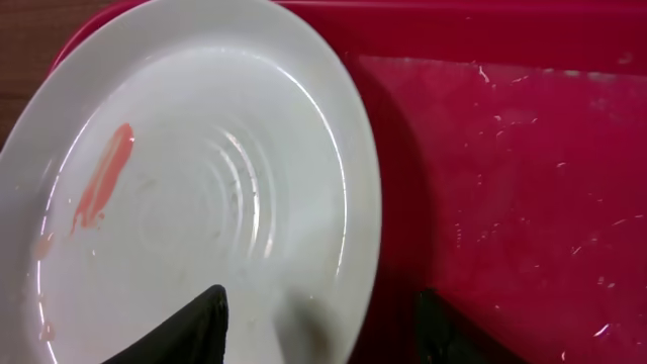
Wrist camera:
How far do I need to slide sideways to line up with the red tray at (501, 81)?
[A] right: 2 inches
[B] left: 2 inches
[A]
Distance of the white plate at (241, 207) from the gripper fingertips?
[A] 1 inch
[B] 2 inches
[B]
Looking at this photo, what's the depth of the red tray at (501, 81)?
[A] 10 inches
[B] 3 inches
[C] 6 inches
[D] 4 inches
[D]
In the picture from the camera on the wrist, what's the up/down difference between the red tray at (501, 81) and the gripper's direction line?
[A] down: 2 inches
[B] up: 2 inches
[B]
